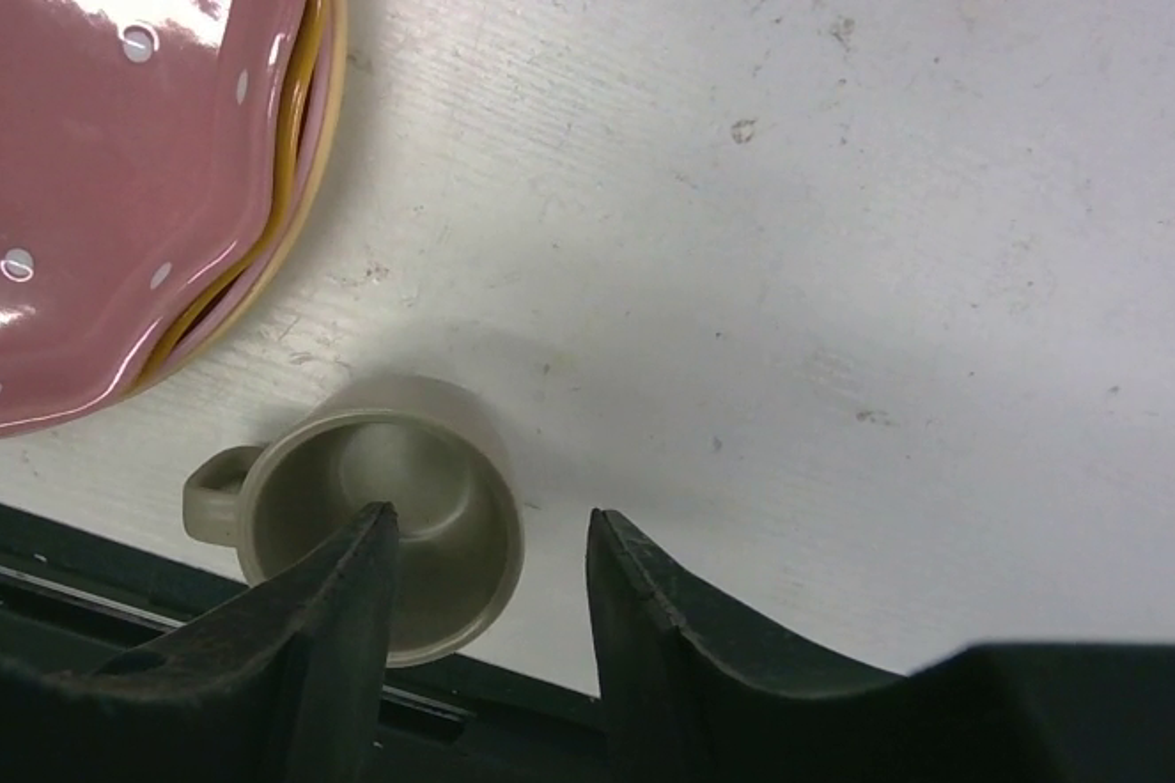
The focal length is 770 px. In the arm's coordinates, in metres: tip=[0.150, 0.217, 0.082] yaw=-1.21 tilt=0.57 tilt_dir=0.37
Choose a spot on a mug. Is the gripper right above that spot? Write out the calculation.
Mug: at (397, 443)
Spot straight below the gripper: (491, 460)
Error right in the image: about -0.027 m
Error up in the image: about -0.008 m, ignoring height (the point only appears above the landing spot because of the viewpoint)
Image right, in the arm's axes = (cos(yaw), sin(yaw)) = (cos(-1.21), sin(-1.21)) = (0.353, -0.936)
Image up, in the arm's axes = (-sin(yaw), cos(yaw)) = (0.936, 0.353)
Move = error right * image right + error up * image up = -0.027 * (0.353, -0.936) + (-0.008) * (0.936, 0.353) = (-0.017, 0.022) m
Goal = tip + move = (0.150, 0.217) + (-0.017, 0.022) = (0.133, 0.239) m
Length of the move = sqrt((-0.017)^2 + 0.022^2) = 0.028 m
Lined up (within 0.02 m)? 0.028 >= 0.02, so no
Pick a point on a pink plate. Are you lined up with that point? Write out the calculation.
Pink plate: at (16, 146)
Spot straight below the gripper: (491, 460)
Error right in the image: about -0.100 m
Error up in the image: about 0.070 m
Image right, in the arm's axes = (cos(yaw), sin(yaw)) = (cos(-1.21), sin(-1.21)) = (0.353, -0.936)
Image up, in the arm's axes = (-sin(yaw), cos(yaw)) = (0.936, 0.353)
Move = error right * image right + error up * image up = -0.100 * (0.353, -0.936) + 0.070 * (0.936, 0.353) = (0.030, 0.118) m
Goal = tip + move = (0.150, 0.217) + (0.030, 0.118) = (0.180, 0.335) m
Length of the move = sqrt(0.030^2 + 0.118^2) = 0.122 m
Lined up (within 0.02 m)? 0.122 >= 0.02, so no
